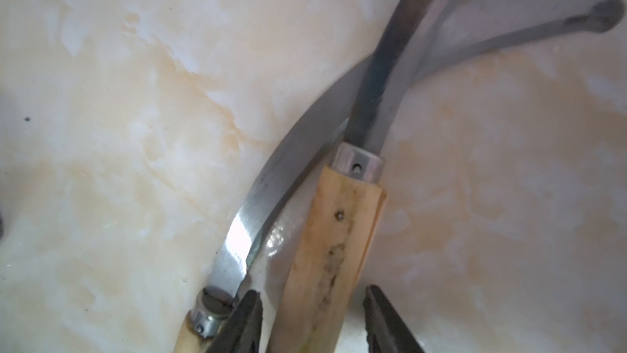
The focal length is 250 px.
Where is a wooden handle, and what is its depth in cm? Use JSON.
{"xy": [348, 203], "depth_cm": 7.5}
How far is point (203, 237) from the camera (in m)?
0.106
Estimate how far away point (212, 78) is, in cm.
10.1
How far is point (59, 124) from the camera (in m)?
0.116
